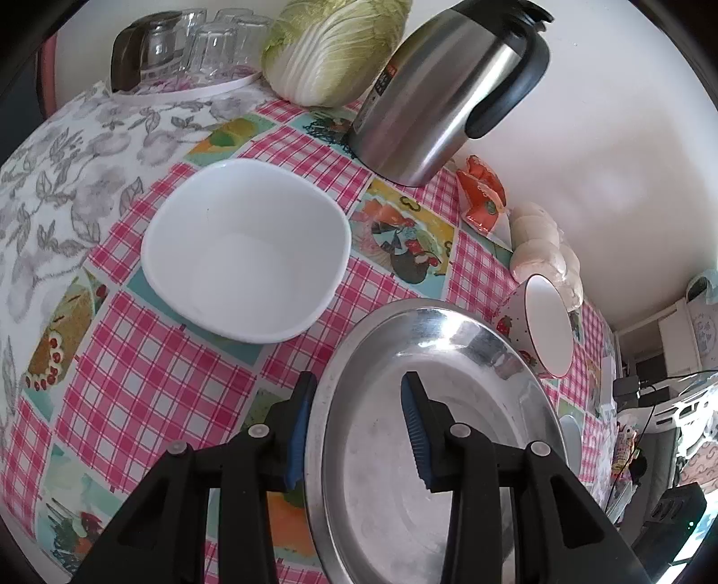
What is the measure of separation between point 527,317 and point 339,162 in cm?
25.0

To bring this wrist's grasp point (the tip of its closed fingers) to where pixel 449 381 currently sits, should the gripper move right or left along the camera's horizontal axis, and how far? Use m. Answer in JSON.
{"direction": "right", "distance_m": 0.061}

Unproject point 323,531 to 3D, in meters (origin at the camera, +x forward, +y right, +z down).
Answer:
(0.070, -0.012, 0.075)

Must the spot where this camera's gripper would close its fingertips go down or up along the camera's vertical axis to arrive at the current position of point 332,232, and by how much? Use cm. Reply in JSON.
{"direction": "up", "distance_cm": 8.1}

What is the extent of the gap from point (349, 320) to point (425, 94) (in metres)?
0.229

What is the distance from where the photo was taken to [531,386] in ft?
0.588

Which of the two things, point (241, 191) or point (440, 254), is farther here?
point (440, 254)

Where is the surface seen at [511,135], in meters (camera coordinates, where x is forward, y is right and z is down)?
(0.344, 0.259, -0.293)

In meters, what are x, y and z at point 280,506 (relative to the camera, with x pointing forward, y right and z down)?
(0.141, -0.051, 0.129)

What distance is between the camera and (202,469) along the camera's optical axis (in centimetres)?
6.2

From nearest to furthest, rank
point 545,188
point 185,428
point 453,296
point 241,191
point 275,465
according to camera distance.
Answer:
1. point 275,465
2. point 185,428
3. point 241,191
4. point 453,296
5. point 545,188

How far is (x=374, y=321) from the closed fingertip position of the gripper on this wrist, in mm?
31

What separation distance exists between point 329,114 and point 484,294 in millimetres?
308

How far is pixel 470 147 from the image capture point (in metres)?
0.391

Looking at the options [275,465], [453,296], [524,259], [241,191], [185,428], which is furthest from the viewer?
[524,259]

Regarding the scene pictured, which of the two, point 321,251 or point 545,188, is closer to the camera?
point 321,251

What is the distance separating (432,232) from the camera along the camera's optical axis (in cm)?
28.9

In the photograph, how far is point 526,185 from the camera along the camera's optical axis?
408 mm

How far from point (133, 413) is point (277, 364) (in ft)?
0.355

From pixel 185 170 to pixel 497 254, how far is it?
38.0cm

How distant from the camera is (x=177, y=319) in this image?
0.157 metres

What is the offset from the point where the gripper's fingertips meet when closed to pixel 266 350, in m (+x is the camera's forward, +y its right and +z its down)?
(0.047, -0.061, -0.007)

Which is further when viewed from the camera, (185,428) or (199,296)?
(199,296)

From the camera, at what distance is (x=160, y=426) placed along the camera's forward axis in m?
0.129

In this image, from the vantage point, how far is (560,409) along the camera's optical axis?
302 millimetres

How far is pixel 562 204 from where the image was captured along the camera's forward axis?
40.0 cm

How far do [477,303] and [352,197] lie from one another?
17.3cm
